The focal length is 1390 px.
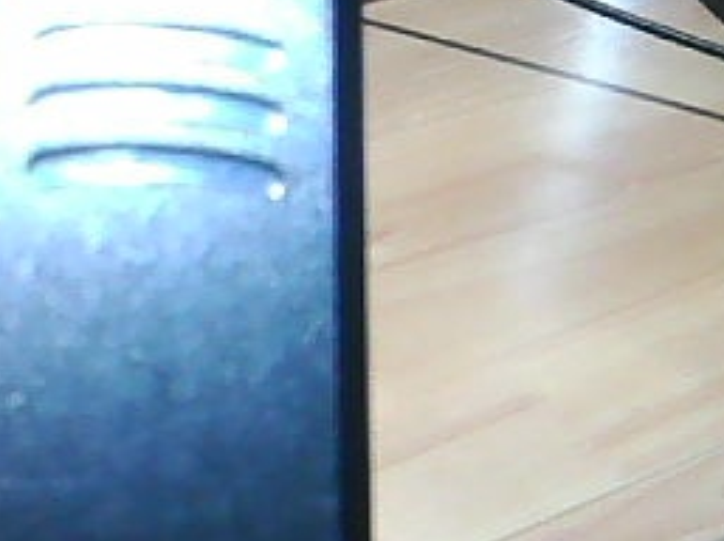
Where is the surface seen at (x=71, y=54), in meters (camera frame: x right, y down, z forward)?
(-0.022, -0.017, 0.106)

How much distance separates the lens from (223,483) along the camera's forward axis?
0.311 feet

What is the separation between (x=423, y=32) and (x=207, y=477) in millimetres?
711

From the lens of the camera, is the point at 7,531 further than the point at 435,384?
No

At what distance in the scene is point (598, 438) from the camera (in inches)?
21.88

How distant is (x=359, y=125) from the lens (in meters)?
0.111

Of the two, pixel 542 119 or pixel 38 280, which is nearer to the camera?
pixel 38 280

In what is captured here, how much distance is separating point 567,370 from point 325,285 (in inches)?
19.33

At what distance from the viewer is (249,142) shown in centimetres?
10.7

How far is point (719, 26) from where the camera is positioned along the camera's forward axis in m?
0.825

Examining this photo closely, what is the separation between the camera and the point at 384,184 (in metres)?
0.670

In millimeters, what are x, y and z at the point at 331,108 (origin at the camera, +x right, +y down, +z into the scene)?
(-2, -13, 110)

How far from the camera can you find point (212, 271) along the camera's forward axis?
101 millimetres

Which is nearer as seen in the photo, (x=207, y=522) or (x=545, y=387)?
(x=207, y=522)

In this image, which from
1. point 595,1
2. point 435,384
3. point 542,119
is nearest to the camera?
point 435,384

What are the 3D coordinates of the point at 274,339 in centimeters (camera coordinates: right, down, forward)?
(-0.6, 0.5, 10.0)

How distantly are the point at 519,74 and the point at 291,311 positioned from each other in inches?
26.64

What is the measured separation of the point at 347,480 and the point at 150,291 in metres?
0.020

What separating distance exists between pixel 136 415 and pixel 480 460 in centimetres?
45.0

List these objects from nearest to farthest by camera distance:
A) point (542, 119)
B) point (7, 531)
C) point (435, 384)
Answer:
point (7, 531)
point (435, 384)
point (542, 119)

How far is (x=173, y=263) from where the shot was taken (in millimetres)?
101

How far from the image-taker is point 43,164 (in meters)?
0.101

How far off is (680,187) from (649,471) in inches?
7.64
